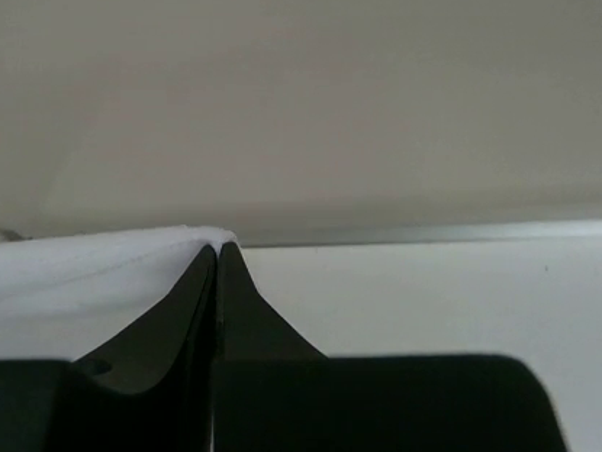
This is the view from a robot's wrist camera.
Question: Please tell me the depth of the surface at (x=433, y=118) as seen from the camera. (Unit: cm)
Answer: It's roughly 53.6 centimeters from the lens.

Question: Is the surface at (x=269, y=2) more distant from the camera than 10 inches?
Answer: yes

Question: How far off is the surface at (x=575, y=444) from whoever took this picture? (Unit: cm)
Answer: Around 51.4 centimeters.

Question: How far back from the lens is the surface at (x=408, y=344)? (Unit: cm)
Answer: It's roughly 60.0 centimeters from the lens.

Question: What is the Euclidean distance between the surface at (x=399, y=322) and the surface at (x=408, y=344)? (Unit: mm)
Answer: Estimated: 25 millimeters.

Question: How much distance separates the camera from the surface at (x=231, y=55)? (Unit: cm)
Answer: It's roughly 49.7 centimeters from the lens.

